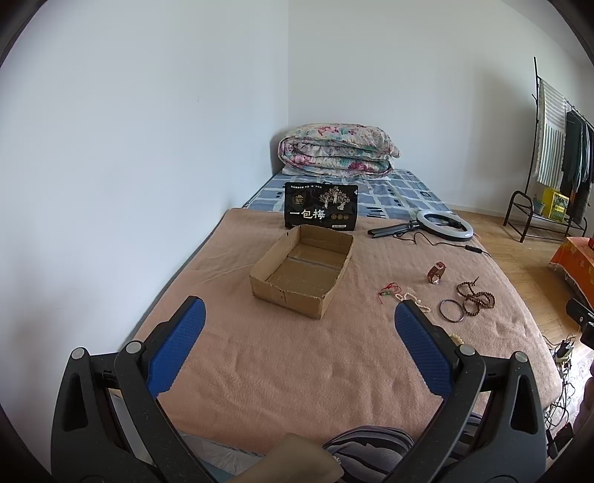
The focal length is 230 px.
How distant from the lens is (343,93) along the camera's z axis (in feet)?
4.939

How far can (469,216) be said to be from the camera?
5.391 feet

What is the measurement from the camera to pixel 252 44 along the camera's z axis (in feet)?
2.604

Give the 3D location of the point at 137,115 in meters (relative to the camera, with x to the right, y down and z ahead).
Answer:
(-0.334, -0.248, 0.341)

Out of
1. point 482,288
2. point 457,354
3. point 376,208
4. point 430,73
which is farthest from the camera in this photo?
point 430,73

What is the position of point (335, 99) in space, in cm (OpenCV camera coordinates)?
(29.3, -104.6, 154.1)

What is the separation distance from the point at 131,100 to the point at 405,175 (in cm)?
164.4

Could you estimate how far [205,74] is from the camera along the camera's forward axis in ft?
1.761

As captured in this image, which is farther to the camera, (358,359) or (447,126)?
(447,126)

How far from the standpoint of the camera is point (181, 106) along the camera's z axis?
478 mm

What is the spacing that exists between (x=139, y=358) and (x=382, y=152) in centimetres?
140.3

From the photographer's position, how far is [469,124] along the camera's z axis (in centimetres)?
138.7

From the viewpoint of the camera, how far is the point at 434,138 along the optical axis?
5.034 ft

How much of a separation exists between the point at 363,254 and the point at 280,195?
58.4cm

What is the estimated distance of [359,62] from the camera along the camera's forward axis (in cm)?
135.9

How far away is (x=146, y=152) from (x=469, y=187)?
7.536 ft

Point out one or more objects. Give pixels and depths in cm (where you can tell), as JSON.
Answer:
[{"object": "black snack bag", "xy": [321, 205], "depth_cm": 71.8}, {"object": "dark bangle", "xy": [452, 310]}, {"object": "open empty cardboard box", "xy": [303, 268], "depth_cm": 56.3}, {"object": "folded floral quilt", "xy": [336, 155], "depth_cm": 131.3}, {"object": "red-strap watch", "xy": [437, 272], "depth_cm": 48.4}, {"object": "red cord charm", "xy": [389, 291]}]

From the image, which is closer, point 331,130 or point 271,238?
point 271,238
